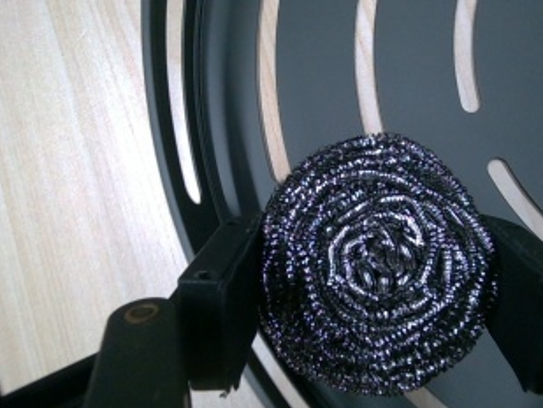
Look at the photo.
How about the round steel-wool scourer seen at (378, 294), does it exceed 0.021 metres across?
Yes.
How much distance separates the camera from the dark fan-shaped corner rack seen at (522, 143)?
Approximately 0.152 metres.
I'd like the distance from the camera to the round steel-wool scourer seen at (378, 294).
Approximately 0.072 metres.
